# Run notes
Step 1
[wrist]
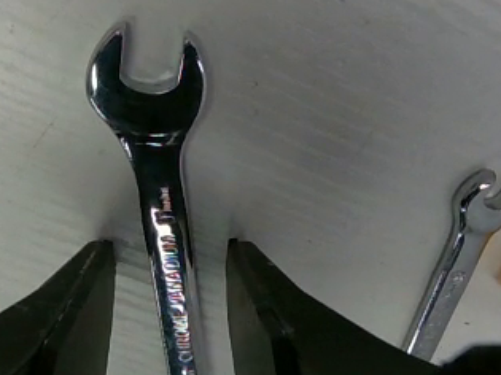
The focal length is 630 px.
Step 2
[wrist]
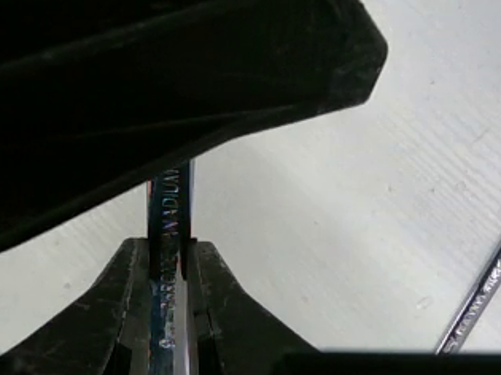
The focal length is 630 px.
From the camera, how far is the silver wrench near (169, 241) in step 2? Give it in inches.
The silver wrench near (169, 241) in step 2 has a depth from the camera of 5.5 in.

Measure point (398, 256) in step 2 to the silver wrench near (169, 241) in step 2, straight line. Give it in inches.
As the crow flies, point (398, 256) in step 2 to the silver wrench near (169, 241) in step 2 is 5.8 in.

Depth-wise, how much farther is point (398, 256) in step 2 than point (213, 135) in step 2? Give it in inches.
The camera's distance to point (398, 256) in step 2 is greater than its distance to point (213, 135) in step 2 by 6.8 in.

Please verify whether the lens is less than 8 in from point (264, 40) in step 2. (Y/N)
Y.

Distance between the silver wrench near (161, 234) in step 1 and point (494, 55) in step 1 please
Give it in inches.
Straight-line distance, the silver wrench near (161, 234) in step 1 to point (494, 55) in step 1: 3.1 in.

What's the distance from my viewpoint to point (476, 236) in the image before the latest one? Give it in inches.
Along the camera's viewing axis, point (476, 236) in the image before the latest one is 6.0 in out.

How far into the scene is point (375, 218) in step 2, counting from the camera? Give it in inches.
From where the picture was taken, point (375, 218) in step 2 is about 10.4 in away.

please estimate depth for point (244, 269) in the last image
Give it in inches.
The distance between the camera and point (244, 269) in the last image comes out to 10.7 in.

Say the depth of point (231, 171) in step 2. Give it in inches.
The estimated depth of point (231, 171) in step 2 from the camera is 10.4 in.

